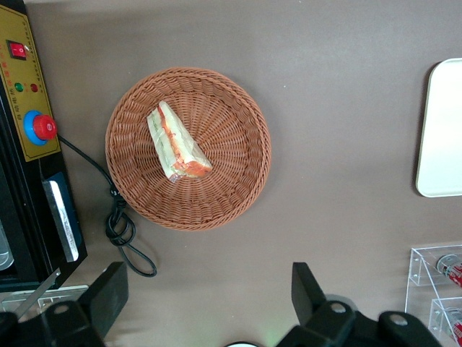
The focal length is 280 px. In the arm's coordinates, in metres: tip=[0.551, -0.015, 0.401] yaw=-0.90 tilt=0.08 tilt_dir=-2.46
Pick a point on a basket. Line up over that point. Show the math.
Basket: pixel (234, 155)
Spot straight below the gripper: (224, 155)
Offset right in the image: about 0.017 m
Offset up in the image: about -0.002 m
Image right, in the arm's axes = (cos(yaw), sin(yaw)) = (cos(-0.90), sin(-0.90)) = (0.622, -0.783)
Image up, in the arm's axes = (-sin(yaw), cos(yaw)) = (0.783, 0.622)
Move = offset right * image right + offset up * image up = 0.017 * (0.622, -0.783) + (-0.002) * (0.783, 0.622) = (0.009, -0.015) m
New position = tip + move = (0.551, -0.015) + (0.009, -0.015) = (0.560, -0.030) m
Length of the move = sqrt(0.009^2 + (-0.015)^2) = 0.017 m
Lined up already (within 0.02 m)? 0.017 < 0.02, so yes
